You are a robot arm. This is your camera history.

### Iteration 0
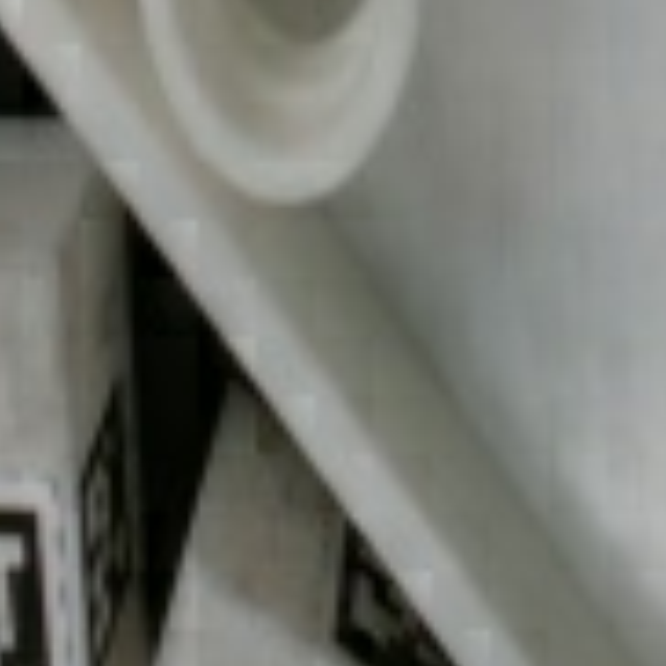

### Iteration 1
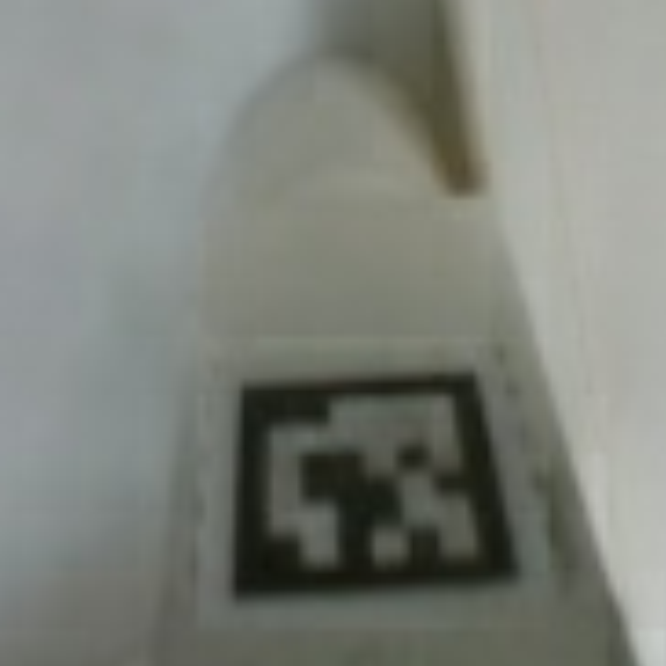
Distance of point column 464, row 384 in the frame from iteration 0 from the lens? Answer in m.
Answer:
Roughly 0.171m.
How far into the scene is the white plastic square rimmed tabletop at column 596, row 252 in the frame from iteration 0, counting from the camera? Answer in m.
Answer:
I'd say 0.165m.
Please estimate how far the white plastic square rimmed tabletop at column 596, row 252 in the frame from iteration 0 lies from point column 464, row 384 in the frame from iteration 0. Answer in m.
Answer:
0.022m or so.
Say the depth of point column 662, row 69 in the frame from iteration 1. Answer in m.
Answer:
Somewhere near 0.122m.
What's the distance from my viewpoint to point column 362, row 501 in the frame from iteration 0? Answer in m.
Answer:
The depth is 0.146m.
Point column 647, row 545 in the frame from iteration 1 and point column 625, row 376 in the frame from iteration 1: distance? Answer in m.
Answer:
Roughly 0.012m.
